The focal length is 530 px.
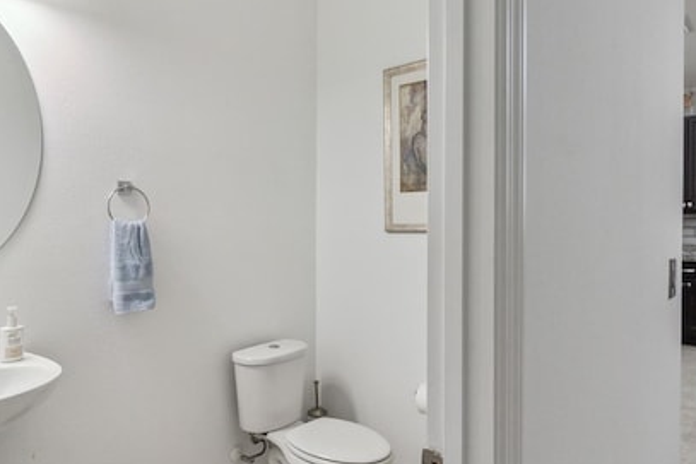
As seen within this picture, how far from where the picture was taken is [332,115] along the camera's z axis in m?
2.78

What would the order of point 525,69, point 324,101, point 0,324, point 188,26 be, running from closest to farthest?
1. point 525,69
2. point 0,324
3. point 188,26
4. point 324,101

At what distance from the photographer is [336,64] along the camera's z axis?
276 centimetres

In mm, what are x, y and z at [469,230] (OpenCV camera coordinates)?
(165, -2, 721)

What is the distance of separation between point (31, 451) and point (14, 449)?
0.19 feet

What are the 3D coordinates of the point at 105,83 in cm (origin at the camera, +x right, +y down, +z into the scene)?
(-91, -56, 200)

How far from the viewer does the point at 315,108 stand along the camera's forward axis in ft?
9.32

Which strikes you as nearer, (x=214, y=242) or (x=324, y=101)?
(x=214, y=242)

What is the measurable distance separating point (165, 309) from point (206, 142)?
2.41 ft

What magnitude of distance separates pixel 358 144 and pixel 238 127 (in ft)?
1.95

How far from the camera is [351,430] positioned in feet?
7.42

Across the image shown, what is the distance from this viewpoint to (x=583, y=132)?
95cm

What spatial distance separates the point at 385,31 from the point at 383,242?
101 centimetres

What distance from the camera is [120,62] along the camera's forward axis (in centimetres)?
205

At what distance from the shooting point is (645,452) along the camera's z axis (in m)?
1.31

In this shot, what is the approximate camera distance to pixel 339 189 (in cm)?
276

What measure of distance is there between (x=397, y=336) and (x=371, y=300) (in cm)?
22

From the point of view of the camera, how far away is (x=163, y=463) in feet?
7.13

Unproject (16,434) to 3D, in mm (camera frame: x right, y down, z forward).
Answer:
(-1099, 670, 1754)

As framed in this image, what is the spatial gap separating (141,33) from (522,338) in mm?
1972

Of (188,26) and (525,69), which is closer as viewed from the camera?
(525,69)

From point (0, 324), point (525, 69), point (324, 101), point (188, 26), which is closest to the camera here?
point (525, 69)

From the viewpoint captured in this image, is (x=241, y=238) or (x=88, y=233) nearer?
(x=88, y=233)
